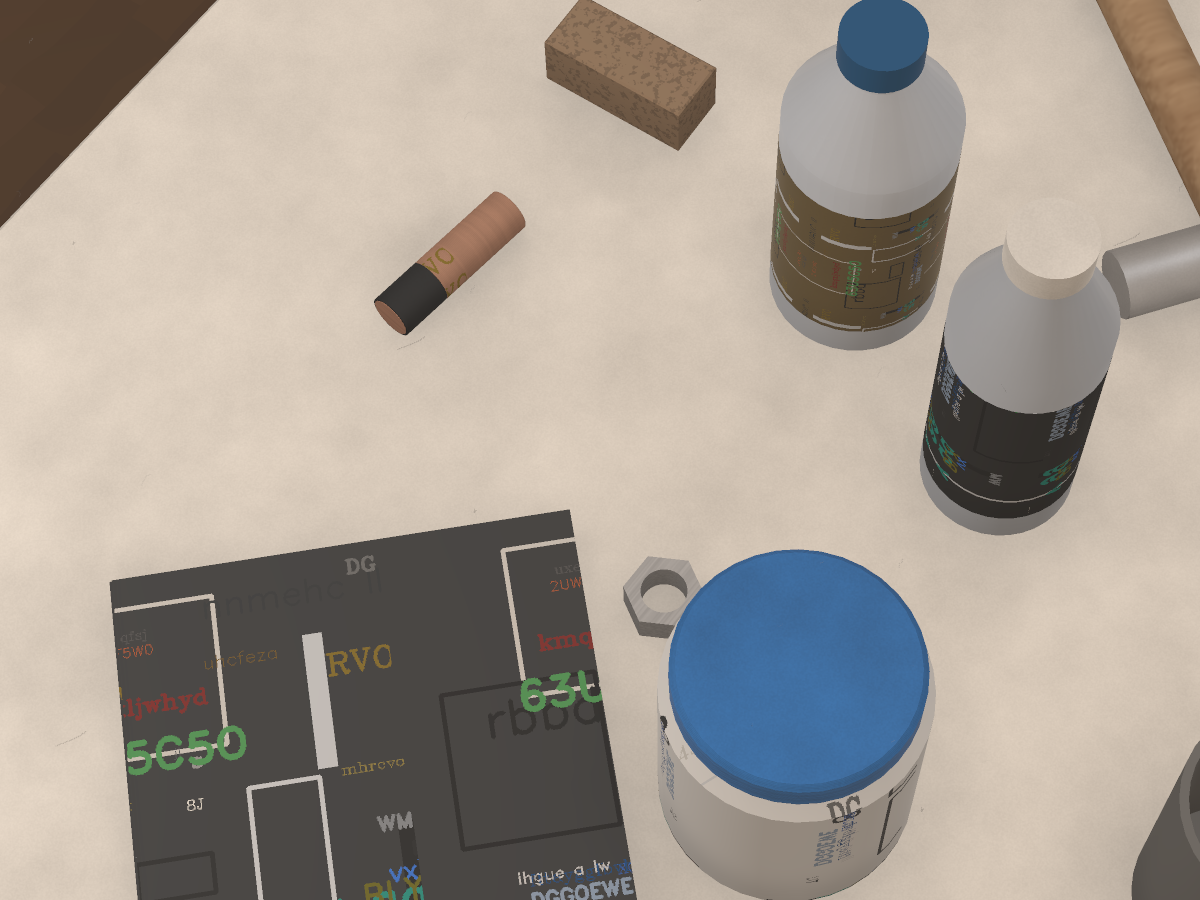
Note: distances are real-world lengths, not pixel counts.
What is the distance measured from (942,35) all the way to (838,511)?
216 millimetres

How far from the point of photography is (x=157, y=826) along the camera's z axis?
3.086ft

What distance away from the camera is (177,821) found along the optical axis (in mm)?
941

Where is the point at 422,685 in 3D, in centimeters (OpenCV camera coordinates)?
(-6.3, 8.3, 96.2)

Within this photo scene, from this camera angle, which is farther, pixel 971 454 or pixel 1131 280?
pixel 1131 280

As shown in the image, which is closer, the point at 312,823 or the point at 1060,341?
the point at 1060,341

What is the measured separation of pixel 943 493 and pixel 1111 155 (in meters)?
0.171

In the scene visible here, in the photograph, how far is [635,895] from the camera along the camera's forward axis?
3.039 feet

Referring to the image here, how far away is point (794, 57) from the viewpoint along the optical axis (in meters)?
1.092

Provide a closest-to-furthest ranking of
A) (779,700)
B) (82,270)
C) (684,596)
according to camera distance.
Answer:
(779,700)
(684,596)
(82,270)

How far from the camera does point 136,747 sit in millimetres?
954

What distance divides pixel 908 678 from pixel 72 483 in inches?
13.39

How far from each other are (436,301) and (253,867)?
0.230m

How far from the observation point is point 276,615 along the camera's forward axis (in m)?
0.975

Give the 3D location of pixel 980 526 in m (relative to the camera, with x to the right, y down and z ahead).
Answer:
(0.139, 0.028, 0.993)

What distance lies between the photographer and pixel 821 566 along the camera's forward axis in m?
0.872

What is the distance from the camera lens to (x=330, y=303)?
3.434 ft
